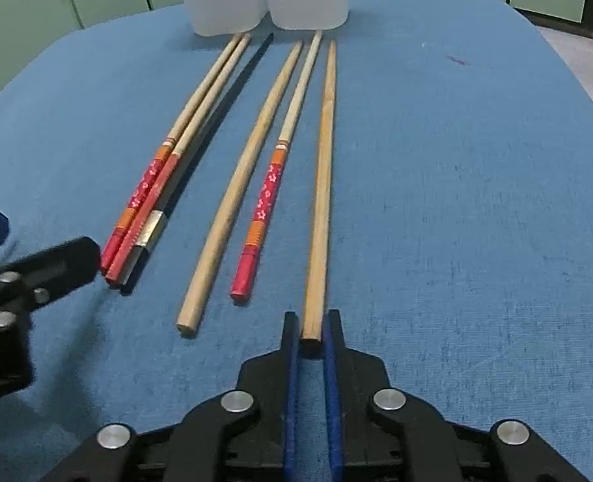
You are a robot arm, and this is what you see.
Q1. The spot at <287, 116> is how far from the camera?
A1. About 209 mm.

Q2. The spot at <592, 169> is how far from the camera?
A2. About 161 mm.

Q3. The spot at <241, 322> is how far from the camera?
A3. About 139 mm.

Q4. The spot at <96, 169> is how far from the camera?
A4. About 213 mm.

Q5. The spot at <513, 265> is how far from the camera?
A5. About 136 mm.

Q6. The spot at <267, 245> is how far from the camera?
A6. About 159 mm.

